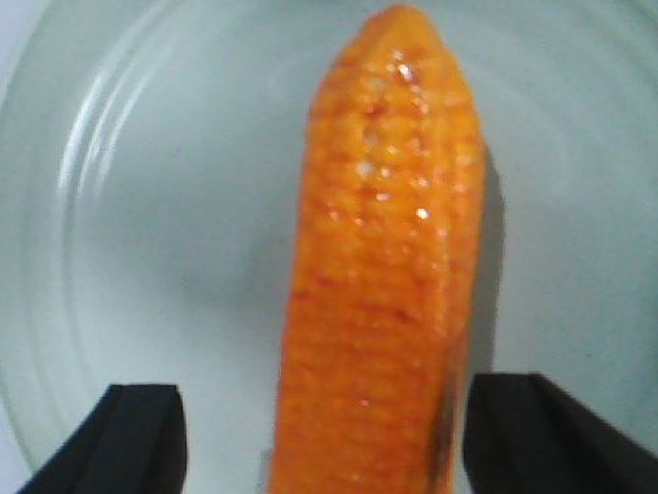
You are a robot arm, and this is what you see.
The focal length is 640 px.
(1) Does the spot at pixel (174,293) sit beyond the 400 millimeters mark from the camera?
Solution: No.
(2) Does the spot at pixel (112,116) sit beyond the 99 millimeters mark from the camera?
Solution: Yes.
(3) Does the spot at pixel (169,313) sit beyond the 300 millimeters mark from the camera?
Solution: No.
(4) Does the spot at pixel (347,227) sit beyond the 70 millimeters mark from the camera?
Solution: Yes.
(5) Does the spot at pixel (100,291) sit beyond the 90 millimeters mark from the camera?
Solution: Yes.
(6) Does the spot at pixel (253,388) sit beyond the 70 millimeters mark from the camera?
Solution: Yes.
